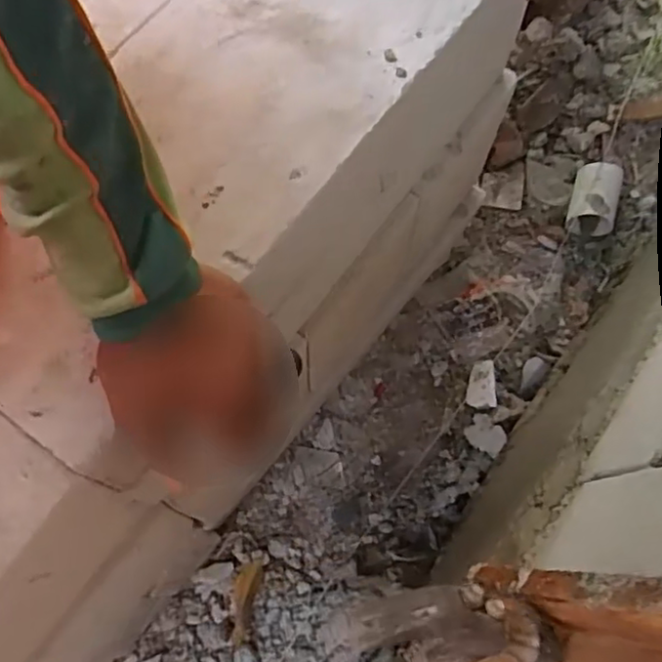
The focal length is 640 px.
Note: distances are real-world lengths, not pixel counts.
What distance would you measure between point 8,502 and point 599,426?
18.27 inches

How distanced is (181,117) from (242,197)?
0.255ft

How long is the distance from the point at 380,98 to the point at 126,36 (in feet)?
0.66

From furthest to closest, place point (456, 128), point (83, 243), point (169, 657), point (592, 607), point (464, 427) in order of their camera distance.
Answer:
point (464, 427) → point (169, 657) → point (456, 128) → point (83, 243) → point (592, 607)

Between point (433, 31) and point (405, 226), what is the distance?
23.6 centimetres

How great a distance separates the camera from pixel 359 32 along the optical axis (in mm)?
502

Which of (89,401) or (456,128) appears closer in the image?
(89,401)

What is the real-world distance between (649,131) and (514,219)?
0.932 ft

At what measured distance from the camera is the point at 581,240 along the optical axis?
1.11 m

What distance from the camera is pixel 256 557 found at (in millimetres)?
927

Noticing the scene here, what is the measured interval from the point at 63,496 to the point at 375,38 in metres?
0.40

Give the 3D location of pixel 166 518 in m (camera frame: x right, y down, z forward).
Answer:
(-0.153, 0.175, 0.600)

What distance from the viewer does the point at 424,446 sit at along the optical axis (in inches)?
38.67

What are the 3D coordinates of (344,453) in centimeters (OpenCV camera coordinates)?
(2.0, 18.8, 99.0)

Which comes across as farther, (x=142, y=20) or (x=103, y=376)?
(x=142, y=20)

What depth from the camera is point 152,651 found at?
883mm

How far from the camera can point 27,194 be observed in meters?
0.29

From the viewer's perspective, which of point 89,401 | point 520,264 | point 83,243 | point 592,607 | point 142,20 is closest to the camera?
point 592,607

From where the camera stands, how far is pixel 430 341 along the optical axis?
1039 mm

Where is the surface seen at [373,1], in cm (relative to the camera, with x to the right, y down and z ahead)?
(3.4, -26.2, 51.2)

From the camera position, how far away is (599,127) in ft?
3.76

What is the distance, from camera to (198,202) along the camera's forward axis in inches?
17.57

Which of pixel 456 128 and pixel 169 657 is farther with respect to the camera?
pixel 169 657
